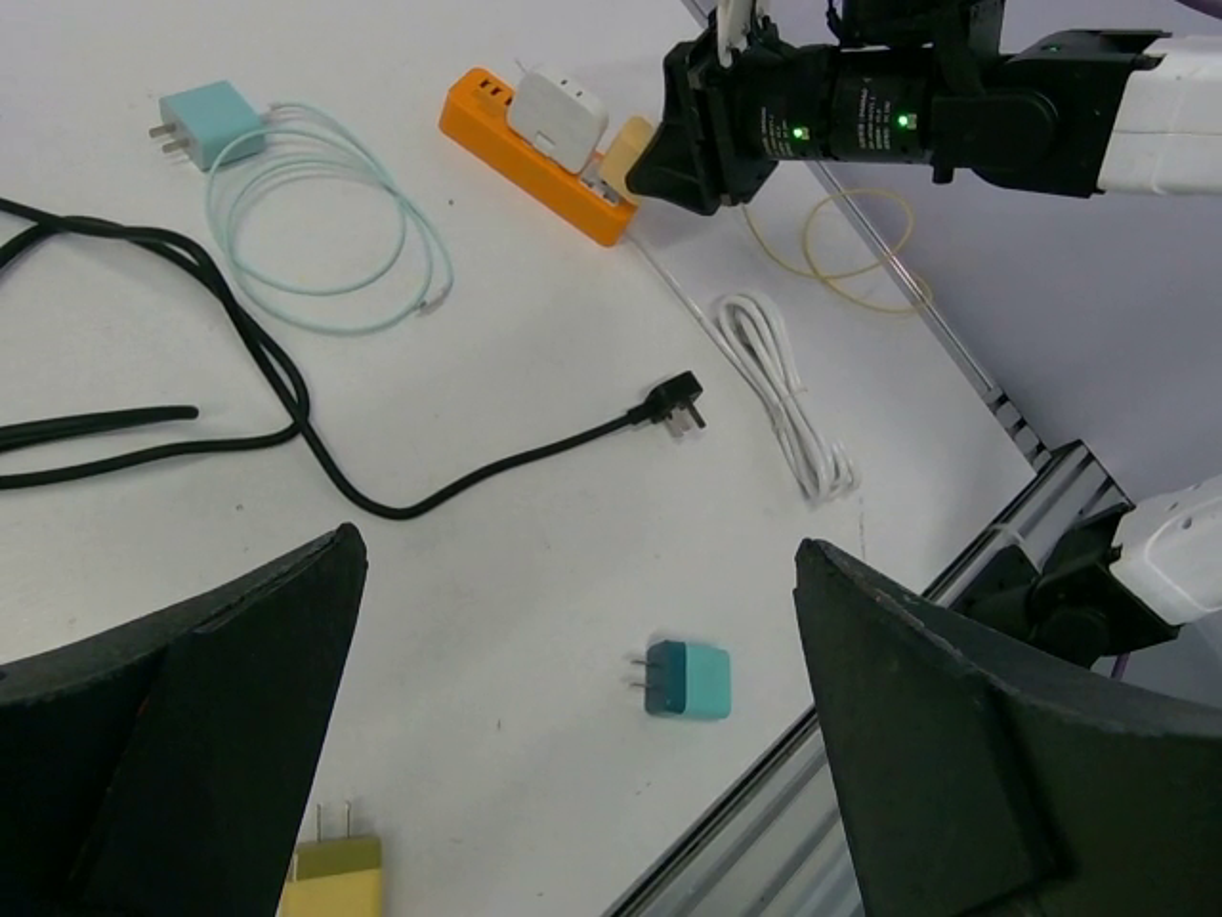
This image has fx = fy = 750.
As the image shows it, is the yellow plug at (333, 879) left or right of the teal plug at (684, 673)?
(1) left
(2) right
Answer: (1)
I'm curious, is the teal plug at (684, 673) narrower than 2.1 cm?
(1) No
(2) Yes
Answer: (1)
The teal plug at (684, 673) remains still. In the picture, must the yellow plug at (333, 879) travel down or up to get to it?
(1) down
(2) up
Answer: (2)
